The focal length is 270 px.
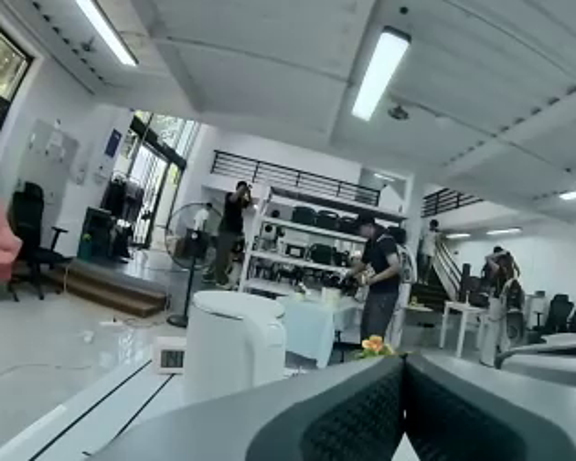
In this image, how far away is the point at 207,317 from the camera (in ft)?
1.23

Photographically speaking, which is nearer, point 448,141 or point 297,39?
point 297,39

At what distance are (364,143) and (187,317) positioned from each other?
3281 mm

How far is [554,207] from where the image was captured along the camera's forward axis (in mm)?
3184

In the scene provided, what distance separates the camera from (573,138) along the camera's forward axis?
1.75 meters

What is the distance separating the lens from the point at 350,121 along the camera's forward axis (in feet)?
11.02

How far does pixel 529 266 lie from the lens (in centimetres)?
373.4

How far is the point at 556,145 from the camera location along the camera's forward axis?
2.00 metres

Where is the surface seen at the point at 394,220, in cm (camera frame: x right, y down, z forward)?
(146.1, -14.4, 368.4)

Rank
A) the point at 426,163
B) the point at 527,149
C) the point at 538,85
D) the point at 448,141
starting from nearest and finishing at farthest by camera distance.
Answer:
the point at 538,85
the point at 527,149
the point at 448,141
the point at 426,163

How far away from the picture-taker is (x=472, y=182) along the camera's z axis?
11.880 ft

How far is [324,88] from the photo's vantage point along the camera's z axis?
281.6cm

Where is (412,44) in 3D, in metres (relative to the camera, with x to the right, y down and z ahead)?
(0.862, -1.500, 1.778)

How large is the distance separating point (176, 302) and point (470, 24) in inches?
176.34

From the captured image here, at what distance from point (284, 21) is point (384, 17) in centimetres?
83.5

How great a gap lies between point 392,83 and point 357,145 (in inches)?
59.75

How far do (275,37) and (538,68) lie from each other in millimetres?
2269

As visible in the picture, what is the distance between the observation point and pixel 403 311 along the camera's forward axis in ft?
10.84

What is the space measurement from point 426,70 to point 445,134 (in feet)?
3.79

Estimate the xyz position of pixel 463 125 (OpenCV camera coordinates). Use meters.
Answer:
(1.830, -1.198, 2.463)

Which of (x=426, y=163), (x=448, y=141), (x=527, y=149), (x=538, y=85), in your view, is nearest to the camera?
(x=538, y=85)

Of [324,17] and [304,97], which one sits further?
[304,97]
